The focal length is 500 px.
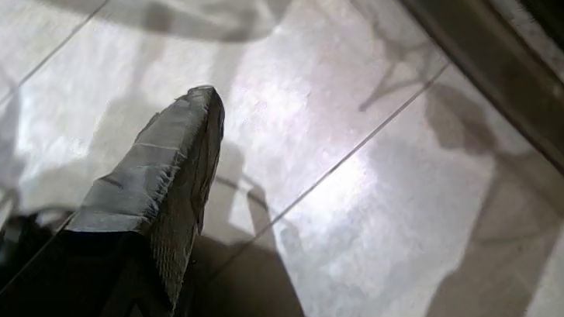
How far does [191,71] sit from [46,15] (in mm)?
198

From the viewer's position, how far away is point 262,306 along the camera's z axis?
2.218 feet

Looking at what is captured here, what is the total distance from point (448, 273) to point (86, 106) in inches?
20.01

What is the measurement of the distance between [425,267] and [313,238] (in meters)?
0.148

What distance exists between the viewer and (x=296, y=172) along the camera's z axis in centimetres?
64.2

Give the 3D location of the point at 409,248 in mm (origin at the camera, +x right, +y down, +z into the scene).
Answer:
(162, 114, 627)

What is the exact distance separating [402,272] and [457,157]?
16.3 centimetres

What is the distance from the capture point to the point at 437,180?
608 mm

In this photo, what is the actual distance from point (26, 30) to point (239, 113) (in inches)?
11.44

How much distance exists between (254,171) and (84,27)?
0.281m

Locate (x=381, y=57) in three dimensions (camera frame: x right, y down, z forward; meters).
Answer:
(0.123, -0.125, 0.603)

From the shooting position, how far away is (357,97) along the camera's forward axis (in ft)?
2.017

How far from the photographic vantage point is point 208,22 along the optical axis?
63.6 centimetres

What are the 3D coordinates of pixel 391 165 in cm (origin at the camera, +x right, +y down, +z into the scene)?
(13.8, 0.9, 61.7)

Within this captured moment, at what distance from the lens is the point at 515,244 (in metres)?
0.600

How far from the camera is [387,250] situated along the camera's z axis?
633mm

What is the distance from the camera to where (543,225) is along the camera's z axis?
1.935 ft

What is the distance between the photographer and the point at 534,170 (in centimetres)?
57.8
